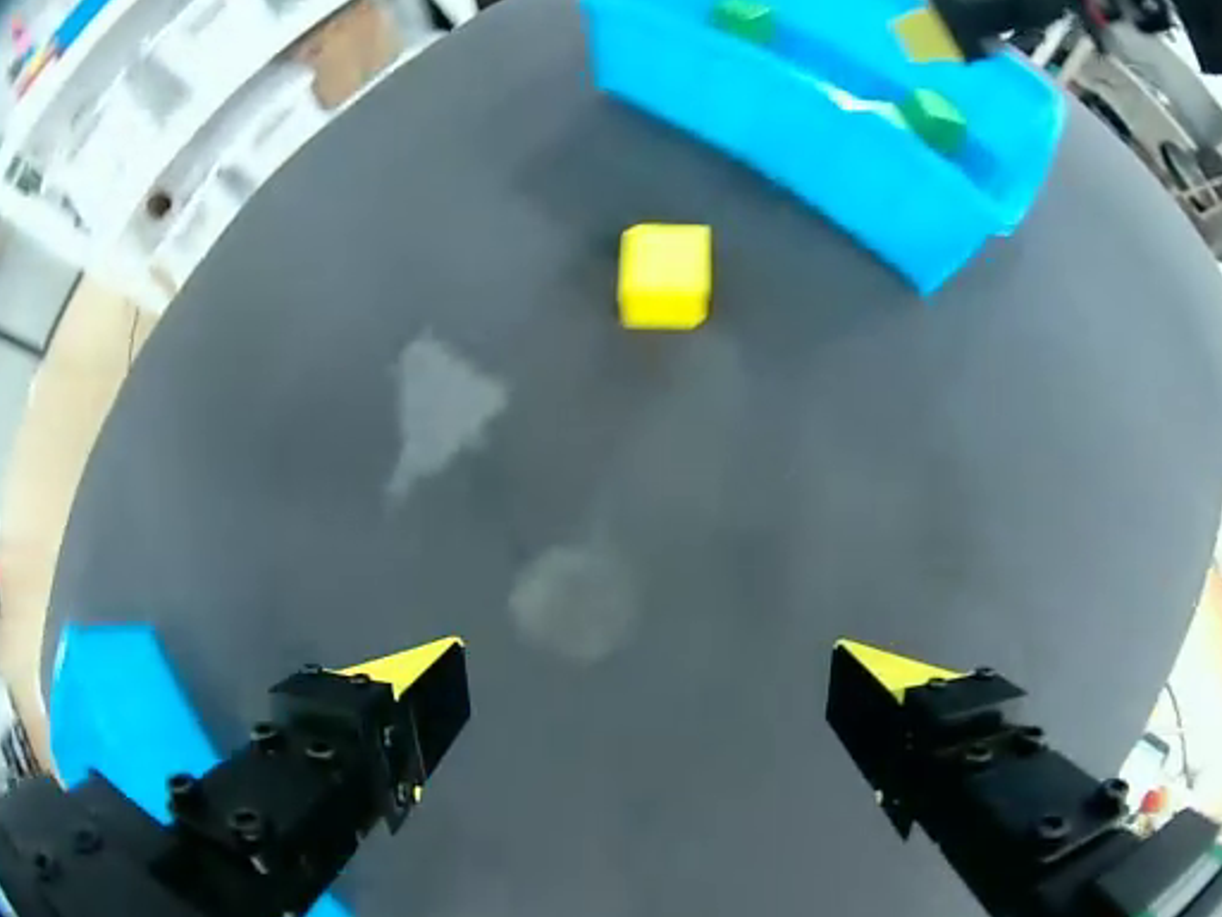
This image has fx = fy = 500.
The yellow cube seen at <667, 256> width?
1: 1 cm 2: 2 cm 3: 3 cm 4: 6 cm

3: 3 cm

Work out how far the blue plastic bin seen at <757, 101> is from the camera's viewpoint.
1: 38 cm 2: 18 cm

2: 18 cm

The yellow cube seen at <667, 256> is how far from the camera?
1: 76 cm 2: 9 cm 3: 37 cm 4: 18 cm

4: 18 cm

